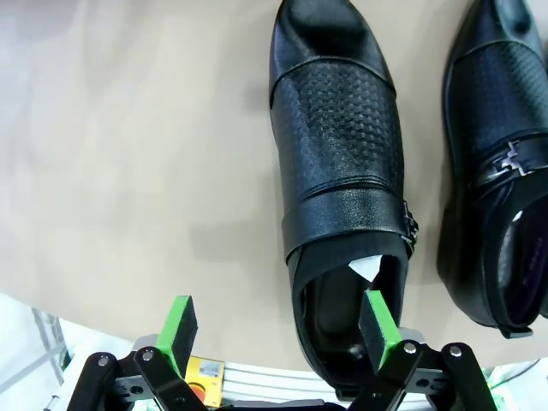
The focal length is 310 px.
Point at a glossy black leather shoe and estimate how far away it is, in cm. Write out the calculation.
Position in the image: (334, 111)
Endpoints: (284, 202), (401, 190)
Span in the image = sqrt((401 - 284)**2 + (202 - 190)**2) = 118 px
Physical span ~ 6.6 cm
Distance from the camera = focal length * physical span / span in the image = 310 * 6.6 / 118 = 17.3 cm
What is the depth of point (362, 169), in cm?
15.5
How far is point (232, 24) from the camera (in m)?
0.198
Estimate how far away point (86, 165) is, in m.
0.233
